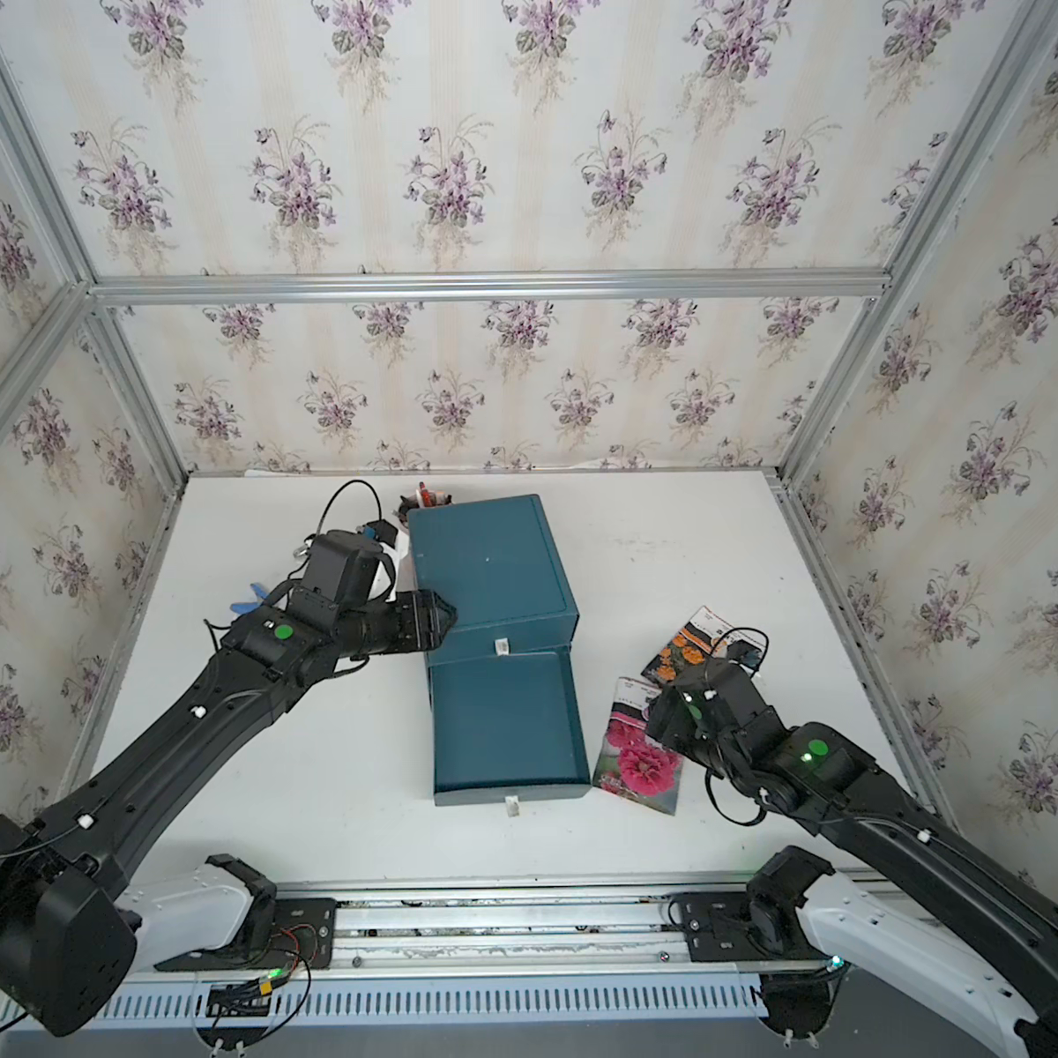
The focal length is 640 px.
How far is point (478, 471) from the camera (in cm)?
126.3
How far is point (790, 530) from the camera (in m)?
1.163
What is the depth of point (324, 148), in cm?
84.5
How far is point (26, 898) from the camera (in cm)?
43.3
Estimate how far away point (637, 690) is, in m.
0.941
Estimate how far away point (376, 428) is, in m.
1.187
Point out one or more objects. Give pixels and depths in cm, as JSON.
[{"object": "aluminium frame back bar", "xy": [361, 282], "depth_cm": 96.9}, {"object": "aluminium base rail", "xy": [471, 927], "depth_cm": 76.5}]
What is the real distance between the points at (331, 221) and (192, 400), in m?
0.418
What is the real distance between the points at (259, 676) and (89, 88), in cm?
76.6
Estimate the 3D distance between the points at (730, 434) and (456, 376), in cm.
53.5
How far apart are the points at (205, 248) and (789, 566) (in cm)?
106.0
